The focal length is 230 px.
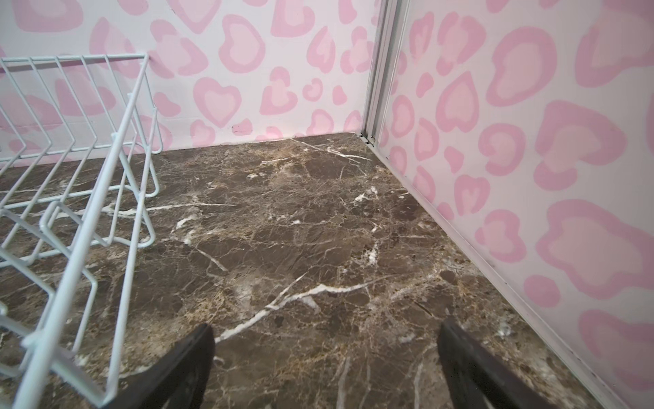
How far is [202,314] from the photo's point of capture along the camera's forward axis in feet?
0.628

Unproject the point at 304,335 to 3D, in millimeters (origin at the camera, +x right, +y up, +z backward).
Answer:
(-17, -99, -185)

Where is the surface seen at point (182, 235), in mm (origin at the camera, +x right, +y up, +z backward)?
(-155, -31, -249)

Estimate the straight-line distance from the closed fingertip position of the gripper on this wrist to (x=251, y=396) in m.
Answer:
0.106

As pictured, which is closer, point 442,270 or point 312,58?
point 442,270

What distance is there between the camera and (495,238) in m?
0.301

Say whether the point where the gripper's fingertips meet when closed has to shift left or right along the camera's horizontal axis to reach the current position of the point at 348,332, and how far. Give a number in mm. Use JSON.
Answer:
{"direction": "right", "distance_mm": 21}

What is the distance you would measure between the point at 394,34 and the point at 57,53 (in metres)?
0.484

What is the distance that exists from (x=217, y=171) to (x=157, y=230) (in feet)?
0.377

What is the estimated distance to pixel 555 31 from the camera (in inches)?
8.56

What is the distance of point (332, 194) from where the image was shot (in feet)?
1.037

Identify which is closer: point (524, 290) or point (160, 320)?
point (160, 320)

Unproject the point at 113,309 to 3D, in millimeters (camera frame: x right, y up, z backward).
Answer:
(-177, -81, -190)

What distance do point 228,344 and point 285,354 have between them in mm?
45

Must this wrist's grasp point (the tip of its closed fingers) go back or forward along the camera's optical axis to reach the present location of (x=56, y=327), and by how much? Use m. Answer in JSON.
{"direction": "back", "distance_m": 0.021}

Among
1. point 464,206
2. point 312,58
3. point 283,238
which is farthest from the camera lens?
point 312,58

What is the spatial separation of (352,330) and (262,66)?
387 mm

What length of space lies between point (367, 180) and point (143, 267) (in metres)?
0.284

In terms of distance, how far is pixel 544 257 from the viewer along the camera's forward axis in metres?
0.253

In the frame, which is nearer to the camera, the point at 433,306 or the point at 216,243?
the point at 433,306

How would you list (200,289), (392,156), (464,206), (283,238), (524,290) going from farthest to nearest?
(392,156) > (464,206) > (524,290) > (283,238) > (200,289)

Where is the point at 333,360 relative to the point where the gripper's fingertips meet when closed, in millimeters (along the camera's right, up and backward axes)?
(7, -60, -80)

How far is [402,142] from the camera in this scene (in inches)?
17.45

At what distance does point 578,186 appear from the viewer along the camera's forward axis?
21.9 cm

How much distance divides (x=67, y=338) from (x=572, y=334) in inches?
18.13

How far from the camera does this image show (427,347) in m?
0.185

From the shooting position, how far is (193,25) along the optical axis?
1.057 feet
